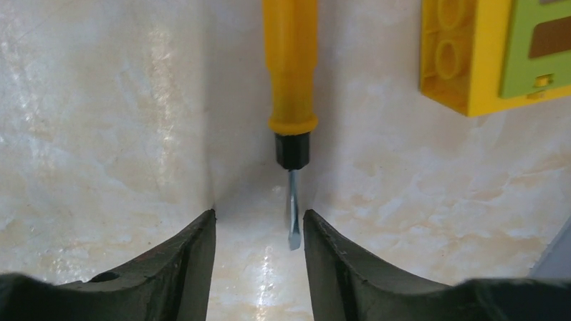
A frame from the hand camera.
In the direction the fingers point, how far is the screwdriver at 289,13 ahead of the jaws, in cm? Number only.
2.1
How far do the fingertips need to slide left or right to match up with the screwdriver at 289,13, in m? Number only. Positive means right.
+0.011
